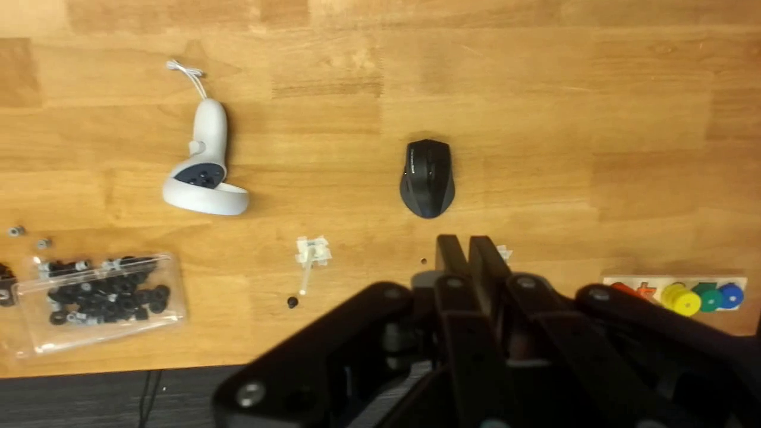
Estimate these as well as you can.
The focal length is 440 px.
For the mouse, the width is 0.069m.
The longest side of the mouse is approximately 0.102m.
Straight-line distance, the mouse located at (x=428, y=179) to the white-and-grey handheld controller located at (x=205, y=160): 0.270m.
